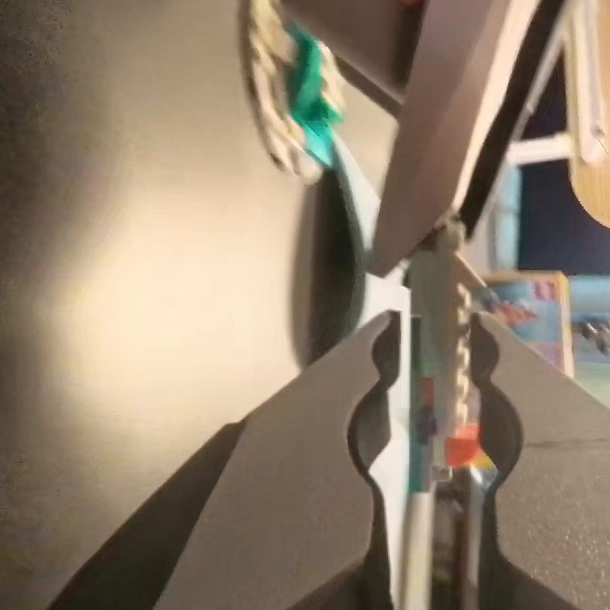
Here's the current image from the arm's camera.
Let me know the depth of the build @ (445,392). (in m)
0.129 metres

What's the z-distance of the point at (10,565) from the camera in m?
0.095 metres

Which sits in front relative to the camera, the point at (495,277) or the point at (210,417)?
The point at (210,417)

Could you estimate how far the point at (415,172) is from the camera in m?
0.123 metres

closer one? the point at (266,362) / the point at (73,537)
The point at (73,537)

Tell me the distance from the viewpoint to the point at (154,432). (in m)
0.130 metres

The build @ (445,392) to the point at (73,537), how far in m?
0.080 metres

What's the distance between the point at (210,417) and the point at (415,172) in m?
0.082 metres

